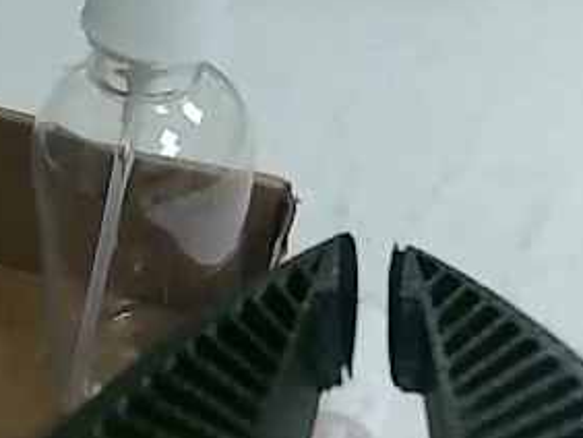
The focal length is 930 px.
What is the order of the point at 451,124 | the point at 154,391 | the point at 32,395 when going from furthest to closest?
the point at 451,124 > the point at 32,395 > the point at 154,391

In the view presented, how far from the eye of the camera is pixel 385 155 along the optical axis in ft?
1.008

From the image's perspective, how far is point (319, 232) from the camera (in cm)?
28.2

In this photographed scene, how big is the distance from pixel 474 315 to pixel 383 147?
0.650 feet

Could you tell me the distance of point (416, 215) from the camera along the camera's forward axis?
0.952 ft

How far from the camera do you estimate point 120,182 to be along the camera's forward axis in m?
0.166

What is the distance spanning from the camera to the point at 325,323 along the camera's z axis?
12.7 centimetres

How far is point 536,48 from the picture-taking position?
1.167ft

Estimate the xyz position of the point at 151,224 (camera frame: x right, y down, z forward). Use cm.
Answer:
(-2.5, 0.1, 17.2)

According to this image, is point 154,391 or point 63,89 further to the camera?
point 63,89

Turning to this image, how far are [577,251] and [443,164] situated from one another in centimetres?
5.3

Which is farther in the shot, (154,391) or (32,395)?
(32,395)

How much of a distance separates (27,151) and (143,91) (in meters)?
0.081

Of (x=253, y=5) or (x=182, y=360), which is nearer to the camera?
(x=182, y=360)

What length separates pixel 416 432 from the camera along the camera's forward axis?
0.806 ft

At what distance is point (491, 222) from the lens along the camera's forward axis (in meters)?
0.292

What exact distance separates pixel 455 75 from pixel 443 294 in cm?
22.8

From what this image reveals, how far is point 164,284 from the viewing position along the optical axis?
18.4cm

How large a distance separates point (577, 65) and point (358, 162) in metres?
0.110

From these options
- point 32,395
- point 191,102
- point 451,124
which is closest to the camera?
point 191,102

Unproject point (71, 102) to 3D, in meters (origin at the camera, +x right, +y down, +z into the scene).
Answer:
(-0.038, -0.021, 0.168)

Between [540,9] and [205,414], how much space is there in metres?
0.313

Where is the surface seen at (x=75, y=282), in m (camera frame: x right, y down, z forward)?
(-0.041, 0.012, 0.189)
